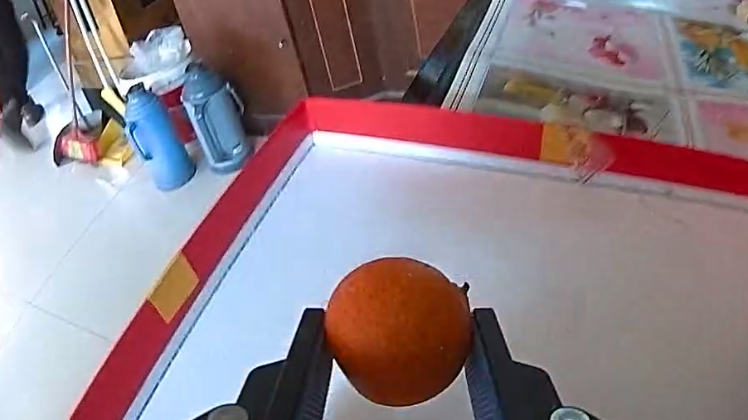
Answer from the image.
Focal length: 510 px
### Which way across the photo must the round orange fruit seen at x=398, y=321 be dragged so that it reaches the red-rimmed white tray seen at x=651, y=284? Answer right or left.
right

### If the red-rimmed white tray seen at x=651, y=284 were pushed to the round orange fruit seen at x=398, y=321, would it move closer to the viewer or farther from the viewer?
closer

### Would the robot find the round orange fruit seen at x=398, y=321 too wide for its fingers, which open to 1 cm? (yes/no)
Yes

